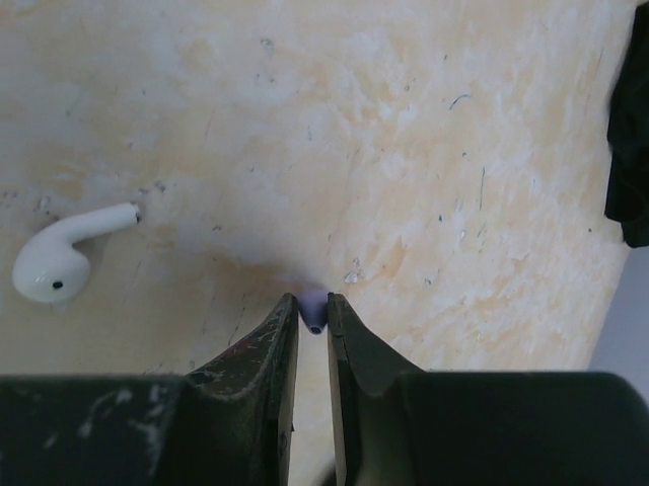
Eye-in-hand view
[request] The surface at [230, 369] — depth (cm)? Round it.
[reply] 8 centimeters.
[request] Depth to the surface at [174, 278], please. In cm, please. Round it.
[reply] Depth: 12 centimeters.
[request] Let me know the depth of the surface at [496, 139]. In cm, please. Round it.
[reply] Roughly 22 centimeters from the viewpoint.
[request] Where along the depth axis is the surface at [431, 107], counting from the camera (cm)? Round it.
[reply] About 18 centimeters.
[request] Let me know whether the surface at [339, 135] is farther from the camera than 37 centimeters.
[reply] No
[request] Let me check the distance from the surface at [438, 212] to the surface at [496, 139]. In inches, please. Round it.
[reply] That's roughly 2 inches.
